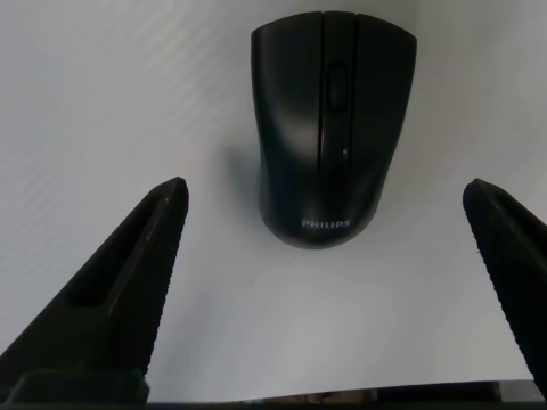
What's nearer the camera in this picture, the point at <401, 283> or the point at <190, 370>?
the point at <401, 283>

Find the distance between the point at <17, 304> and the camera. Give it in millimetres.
220 mm

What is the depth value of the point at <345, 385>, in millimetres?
280 mm

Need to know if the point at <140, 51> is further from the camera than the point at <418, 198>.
nope

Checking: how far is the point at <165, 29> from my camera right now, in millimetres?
141 mm

